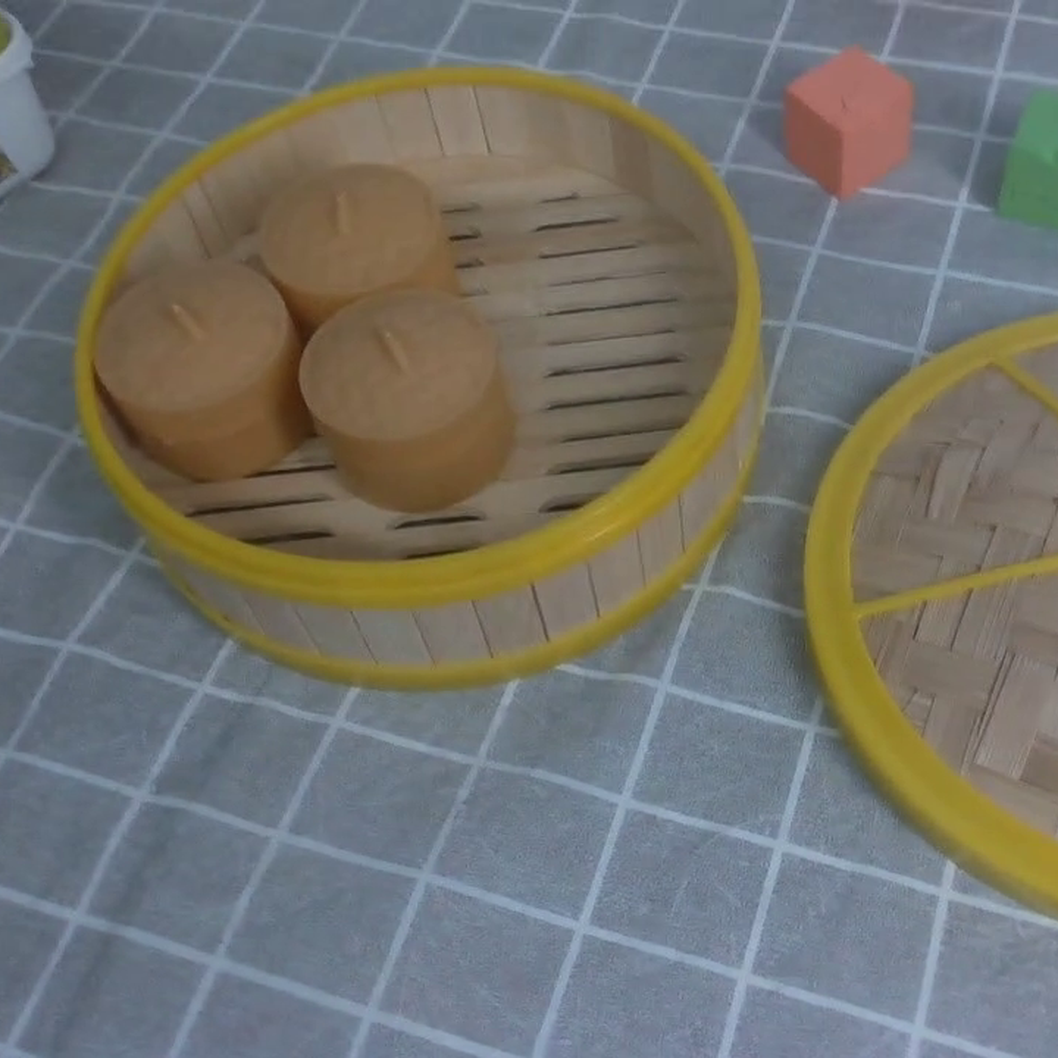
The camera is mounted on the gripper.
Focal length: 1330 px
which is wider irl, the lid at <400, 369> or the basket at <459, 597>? the basket
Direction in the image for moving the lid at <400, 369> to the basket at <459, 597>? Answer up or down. down
